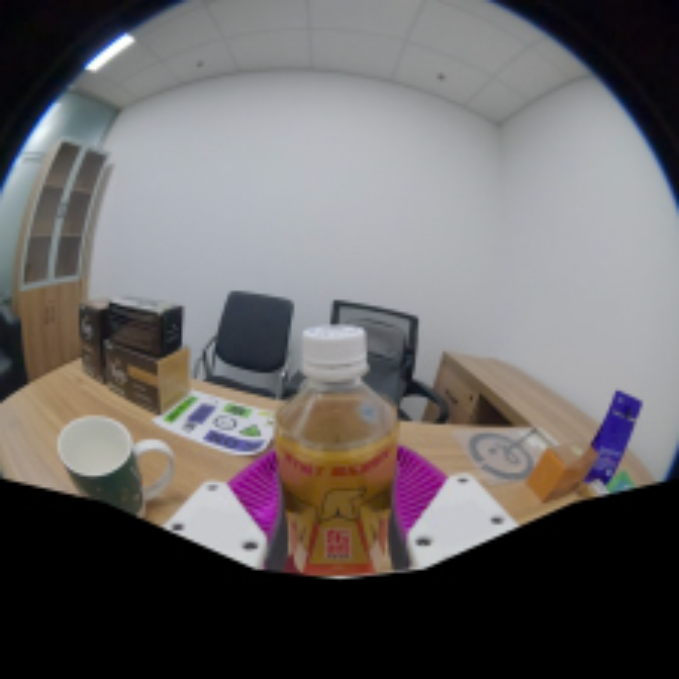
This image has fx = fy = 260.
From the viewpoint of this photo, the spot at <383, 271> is 5.0 feet away.
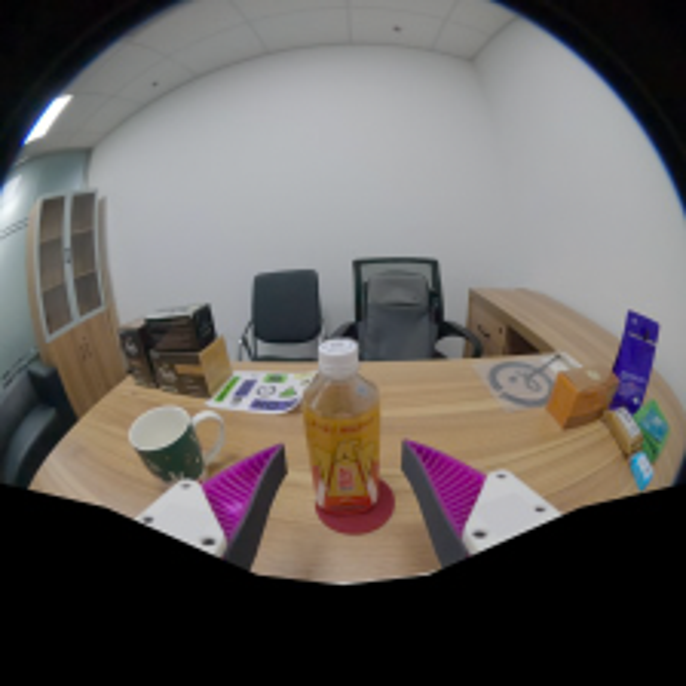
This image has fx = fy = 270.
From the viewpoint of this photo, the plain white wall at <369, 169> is 4.4 feet away.
